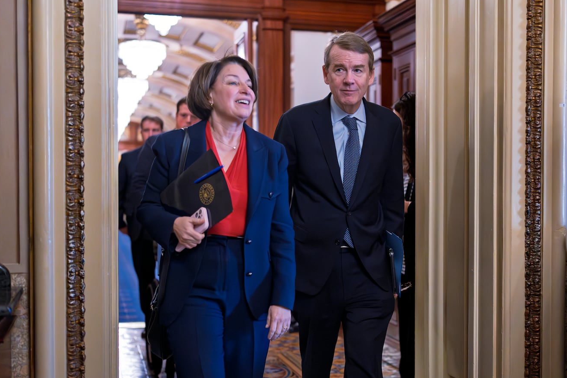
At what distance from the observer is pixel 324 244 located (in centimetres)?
292

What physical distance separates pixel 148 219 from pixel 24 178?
0.43 metres

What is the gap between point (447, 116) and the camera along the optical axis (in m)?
3.39

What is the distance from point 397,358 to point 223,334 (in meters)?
3.25

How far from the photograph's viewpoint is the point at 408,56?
20.1 ft

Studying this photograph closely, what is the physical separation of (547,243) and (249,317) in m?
1.34

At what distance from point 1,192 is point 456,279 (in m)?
2.01

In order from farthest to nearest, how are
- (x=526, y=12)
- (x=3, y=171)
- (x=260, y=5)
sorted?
(x=260, y=5) → (x=526, y=12) → (x=3, y=171)

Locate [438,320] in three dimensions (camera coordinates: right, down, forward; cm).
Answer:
(73, 62, 341)

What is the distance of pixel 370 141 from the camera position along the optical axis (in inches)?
119

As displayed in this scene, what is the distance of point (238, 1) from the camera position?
23.7 ft

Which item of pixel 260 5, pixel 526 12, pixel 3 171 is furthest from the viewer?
pixel 260 5

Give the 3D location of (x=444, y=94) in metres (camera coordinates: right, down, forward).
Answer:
(0.76, -0.45, 3.41)

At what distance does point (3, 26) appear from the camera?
7.55 ft

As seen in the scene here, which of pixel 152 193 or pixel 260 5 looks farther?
pixel 260 5

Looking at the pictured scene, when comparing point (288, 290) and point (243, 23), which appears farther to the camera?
point (243, 23)

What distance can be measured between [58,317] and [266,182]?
842 millimetres

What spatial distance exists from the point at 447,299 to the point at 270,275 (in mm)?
1180

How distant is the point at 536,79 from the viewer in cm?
300

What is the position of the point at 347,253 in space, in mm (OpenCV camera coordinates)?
(262, 265, 2936)

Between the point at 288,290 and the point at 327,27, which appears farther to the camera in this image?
the point at 327,27

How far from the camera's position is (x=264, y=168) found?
2566mm

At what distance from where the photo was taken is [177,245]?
242 cm
